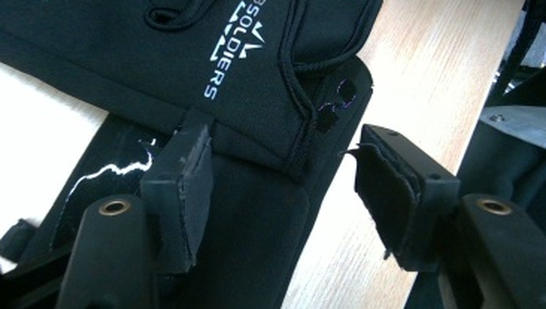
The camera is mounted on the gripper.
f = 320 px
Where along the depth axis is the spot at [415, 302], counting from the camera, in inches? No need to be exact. 6 inches.
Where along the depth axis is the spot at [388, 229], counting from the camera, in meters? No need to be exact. 0.09 meters.
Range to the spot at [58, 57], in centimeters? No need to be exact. 12 centimeters.
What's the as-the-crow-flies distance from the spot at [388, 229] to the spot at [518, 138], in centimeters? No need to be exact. 19 centimeters.
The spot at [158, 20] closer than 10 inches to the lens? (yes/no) Yes.
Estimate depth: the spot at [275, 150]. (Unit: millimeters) 134 millimeters.
